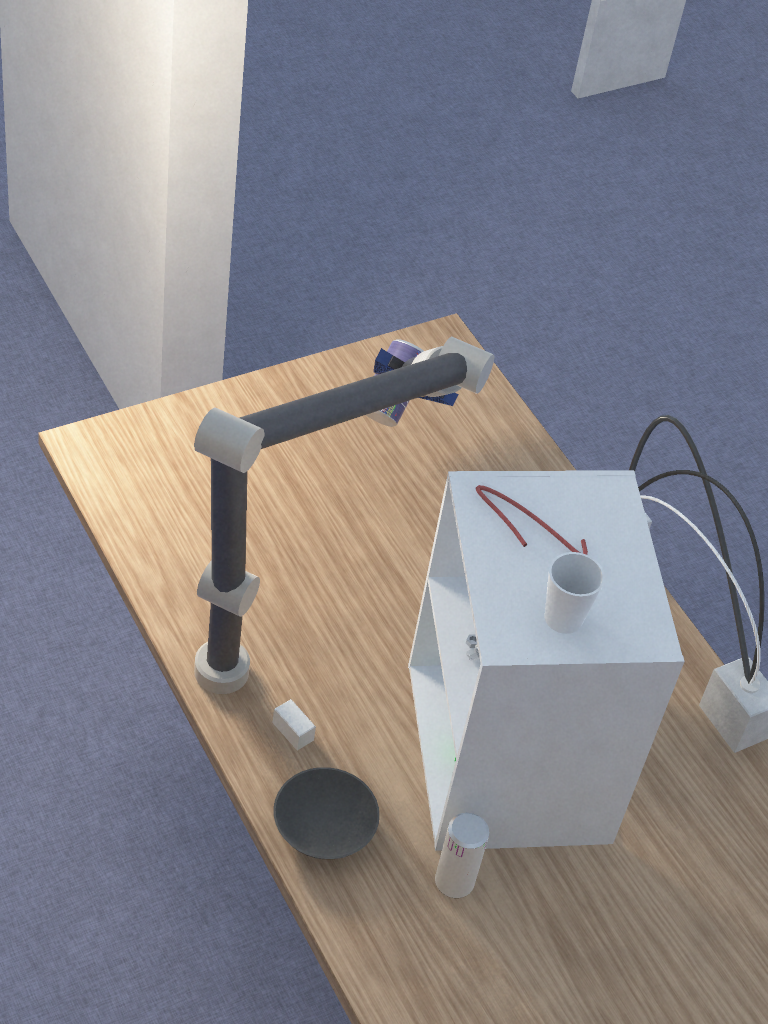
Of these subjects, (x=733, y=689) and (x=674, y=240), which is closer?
(x=733, y=689)

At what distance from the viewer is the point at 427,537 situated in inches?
112.92

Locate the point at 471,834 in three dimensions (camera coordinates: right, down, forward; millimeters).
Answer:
(111, 410, 2370)

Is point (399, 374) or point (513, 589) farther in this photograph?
point (399, 374)

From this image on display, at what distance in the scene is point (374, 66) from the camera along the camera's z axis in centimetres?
501.1

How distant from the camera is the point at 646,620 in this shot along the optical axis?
2.27m

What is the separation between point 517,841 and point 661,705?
33.7cm

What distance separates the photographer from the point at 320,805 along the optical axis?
252.5 cm

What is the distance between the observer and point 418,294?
14.534 feet

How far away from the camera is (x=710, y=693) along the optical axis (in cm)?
267.4

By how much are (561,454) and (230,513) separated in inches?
33.00

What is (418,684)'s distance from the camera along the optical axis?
2.67 meters

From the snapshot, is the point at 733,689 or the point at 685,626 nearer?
the point at 733,689

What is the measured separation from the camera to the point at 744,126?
16.477 feet

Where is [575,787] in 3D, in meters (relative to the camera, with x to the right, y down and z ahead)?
(0.249, 0.358, 2.421)

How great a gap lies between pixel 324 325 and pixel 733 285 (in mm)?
1038

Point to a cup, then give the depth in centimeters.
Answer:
(572, 590), 224.9 centimeters

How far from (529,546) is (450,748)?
16.21 inches
